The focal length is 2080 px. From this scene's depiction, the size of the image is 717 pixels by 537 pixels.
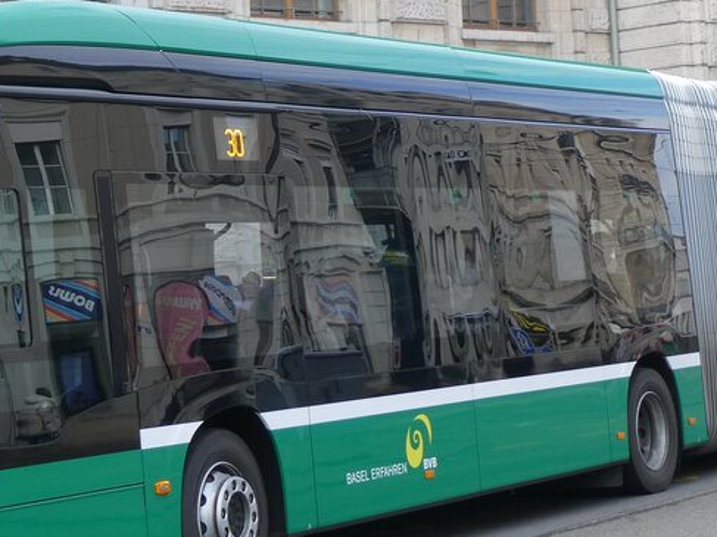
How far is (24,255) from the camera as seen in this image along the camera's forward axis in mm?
9747

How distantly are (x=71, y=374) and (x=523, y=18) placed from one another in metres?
19.0

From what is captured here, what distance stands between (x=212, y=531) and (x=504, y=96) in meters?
4.56

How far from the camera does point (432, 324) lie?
42.9ft

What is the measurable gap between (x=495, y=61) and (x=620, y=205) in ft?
6.07

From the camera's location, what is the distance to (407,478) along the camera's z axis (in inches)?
499

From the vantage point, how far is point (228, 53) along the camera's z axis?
1166 cm

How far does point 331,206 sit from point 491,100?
2.33 meters

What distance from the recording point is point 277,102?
1193 cm

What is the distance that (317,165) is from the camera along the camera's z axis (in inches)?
480

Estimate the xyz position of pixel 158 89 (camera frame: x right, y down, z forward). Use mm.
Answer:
(-1057, -948, 10937)

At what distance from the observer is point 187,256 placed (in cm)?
1095

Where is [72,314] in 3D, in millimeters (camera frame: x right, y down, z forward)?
(-1375, 221, 9993)

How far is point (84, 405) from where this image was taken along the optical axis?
32.9 ft

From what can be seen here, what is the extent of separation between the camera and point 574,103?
1531 centimetres

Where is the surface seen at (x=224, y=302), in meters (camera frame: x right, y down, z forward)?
(-0.72, 0.18, 11.21)

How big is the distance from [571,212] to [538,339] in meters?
1.13

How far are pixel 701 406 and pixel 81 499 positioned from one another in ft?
25.7
